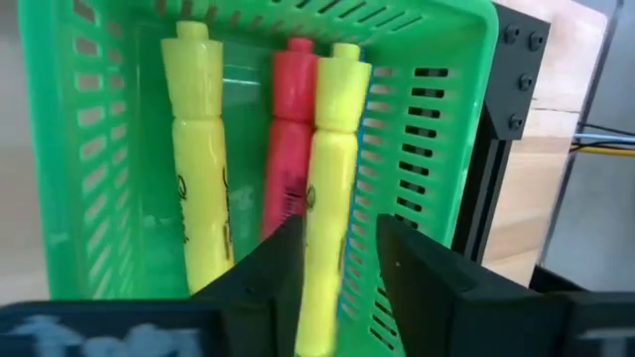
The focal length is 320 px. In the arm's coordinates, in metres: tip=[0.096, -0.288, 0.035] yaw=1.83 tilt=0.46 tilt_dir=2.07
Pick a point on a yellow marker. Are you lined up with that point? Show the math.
Yellow marker: at (332, 149)
Where the gripper would land: (329, 219)
Gap right in the picture ≈ 0.002 m
Gap up in the picture ≈ 0.025 m
Picture right, in the arm's axes = (cos(yaw), sin(yaw)) = (cos(1.83), sin(1.83)) = (-0.256, 0.967)
Picture up, in the arm's axes = (-sin(yaw), cos(yaw)) = (-0.967, -0.256)
Move = gap right * picture right + gap up * picture up = 0.002 * (-0.256, 0.967) + 0.025 * (-0.967, -0.256) = (-0.025, -0.004) m
Goal = tip + move = (0.096, -0.288) + (-0.025, -0.004) = (0.071, -0.292) m
Length of the move = sqrt((-0.025)^2 + (-0.004)^2) = 0.025 m
Lined up (within 0.02 m)? 0.025 >= 0.02, so no
